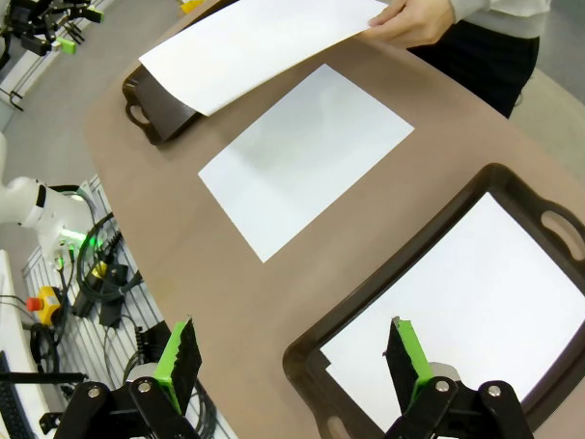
**Question:** Which is the far one, the surface at (82,327) or the surface at (244,331)? Use a full sentence.
**Answer:** Out of the surface at (82,327) and the surface at (244,331), the one further from the camera is the surface at (82,327).

**Question:** the depth at the surface at (126,256)? Answer in a sentence.
**Answer:** The camera's distance to the surface at (126,256) comes out to 76.4 centimeters.

**Question:** Is the surface at (274,14) nearer to the camera than the surface at (149,395), or the other way round? Use a full sentence.
**Answer:** Out of the surface at (149,395) and the surface at (274,14), closest to the camera is the surface at (149,395).

**Question:** From this vantage point, how far off is the surface at (355,165)? Use a full sentence.
**Answer:** From the viewpoint of this photo, the surface at (355,165) is 49.4 centimeters away.

**Question:** what is distance of the surface at (572,121) to the camera
Use a full sentence.
**Answer:** The z-distance from the camera to the surface at (572,121) is 118.9 centimeters.

